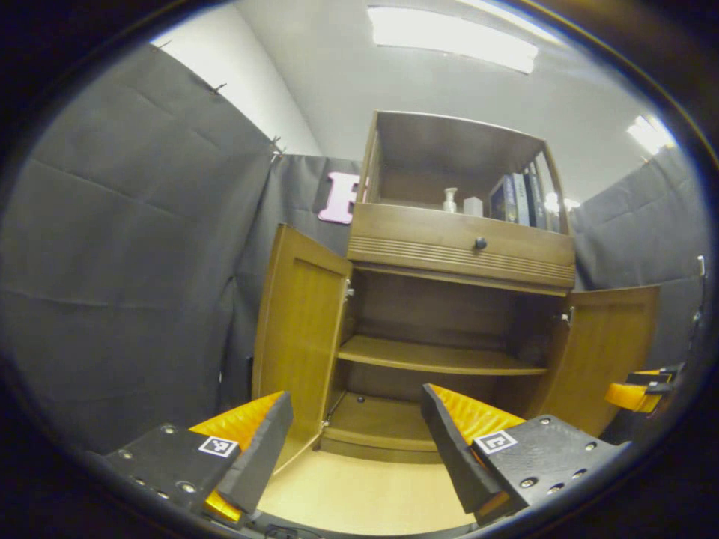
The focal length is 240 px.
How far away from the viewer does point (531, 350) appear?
55.8 cm

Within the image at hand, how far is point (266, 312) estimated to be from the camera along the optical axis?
270 mm

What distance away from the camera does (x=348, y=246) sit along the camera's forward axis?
1.810 feet

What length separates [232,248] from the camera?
1.065m

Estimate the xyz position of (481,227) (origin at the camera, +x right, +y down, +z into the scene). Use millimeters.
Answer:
(301, -118, 525)

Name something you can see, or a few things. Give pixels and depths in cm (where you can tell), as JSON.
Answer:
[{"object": "shoe cabinet", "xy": [457, 299], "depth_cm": 82.4}, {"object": "small bottle", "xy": [449, 199]}, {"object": "dark knob", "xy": [480, 243], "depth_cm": 50.0}]

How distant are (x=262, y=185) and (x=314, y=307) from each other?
120.7cm

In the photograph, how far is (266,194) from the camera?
1253 mm

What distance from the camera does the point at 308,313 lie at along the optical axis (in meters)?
0.380

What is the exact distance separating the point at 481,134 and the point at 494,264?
0.596 m

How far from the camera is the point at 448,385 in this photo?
777 millimetres

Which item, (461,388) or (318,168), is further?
(318,168)

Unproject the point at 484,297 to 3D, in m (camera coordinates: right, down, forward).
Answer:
(0.475, 0.119, 0.811)

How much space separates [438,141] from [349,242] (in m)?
0.631

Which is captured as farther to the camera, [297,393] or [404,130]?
[404,130]

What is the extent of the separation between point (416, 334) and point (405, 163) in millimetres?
807

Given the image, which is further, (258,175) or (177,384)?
(258,175)

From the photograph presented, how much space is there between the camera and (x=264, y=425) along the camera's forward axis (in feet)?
0.300
